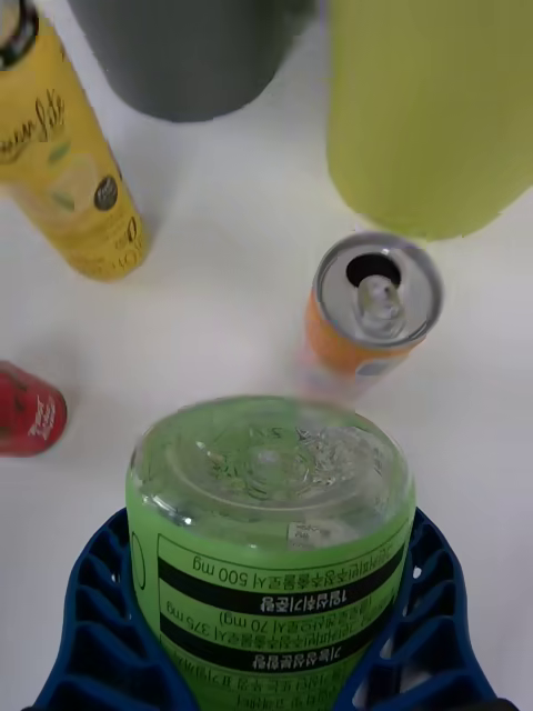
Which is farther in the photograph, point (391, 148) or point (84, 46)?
point (84, 46)

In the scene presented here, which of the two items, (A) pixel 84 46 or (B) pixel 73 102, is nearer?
(B) pixel 73 102

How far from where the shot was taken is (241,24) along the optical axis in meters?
0.297

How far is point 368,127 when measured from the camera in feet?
0.855

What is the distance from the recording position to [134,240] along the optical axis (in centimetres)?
30.0

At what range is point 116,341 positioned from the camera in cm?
30.7

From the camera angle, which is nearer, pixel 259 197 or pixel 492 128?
pixel 492 128

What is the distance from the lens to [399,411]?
0.959 feet

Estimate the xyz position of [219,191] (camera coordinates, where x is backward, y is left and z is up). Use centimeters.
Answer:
(-34.2, 3.6, 13.0)

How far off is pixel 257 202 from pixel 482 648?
33.1 centimetres

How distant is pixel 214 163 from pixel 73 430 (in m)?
0.231

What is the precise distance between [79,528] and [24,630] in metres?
0.062

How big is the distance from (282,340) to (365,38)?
0.583ft

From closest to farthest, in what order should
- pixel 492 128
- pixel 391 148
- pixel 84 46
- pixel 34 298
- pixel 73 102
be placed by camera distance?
pixel 73 102, pixel 492 128, pixel 391 148, pixel 34 298, pixel 84 46

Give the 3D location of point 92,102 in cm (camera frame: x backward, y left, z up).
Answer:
(-36.9, 14.7, 21.7)

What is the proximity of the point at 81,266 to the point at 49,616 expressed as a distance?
222 mm

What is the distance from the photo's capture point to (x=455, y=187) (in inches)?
10.61

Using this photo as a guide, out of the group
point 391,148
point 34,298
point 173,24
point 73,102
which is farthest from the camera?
point 34,298

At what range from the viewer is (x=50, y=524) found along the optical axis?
27.2 cm

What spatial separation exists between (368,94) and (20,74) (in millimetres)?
173

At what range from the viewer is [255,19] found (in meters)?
0.303

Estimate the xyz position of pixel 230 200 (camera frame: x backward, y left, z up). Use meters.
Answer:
(-0.340, 0.027, 0.122)

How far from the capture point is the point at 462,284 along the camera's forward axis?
1.045 ft
